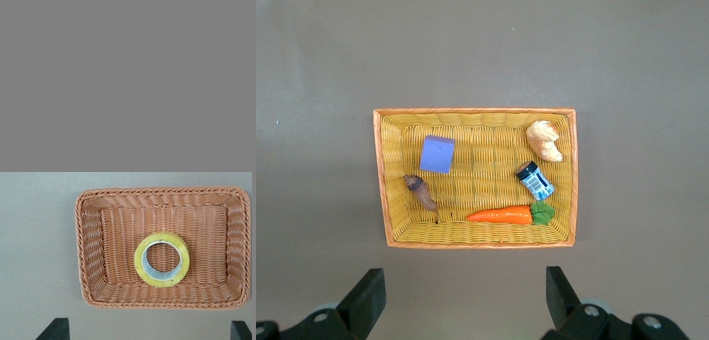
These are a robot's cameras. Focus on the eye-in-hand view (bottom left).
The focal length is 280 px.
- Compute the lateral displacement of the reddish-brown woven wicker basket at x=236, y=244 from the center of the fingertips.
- Right: 150 millimeters
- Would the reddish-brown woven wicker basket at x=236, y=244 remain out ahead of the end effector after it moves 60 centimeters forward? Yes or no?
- No
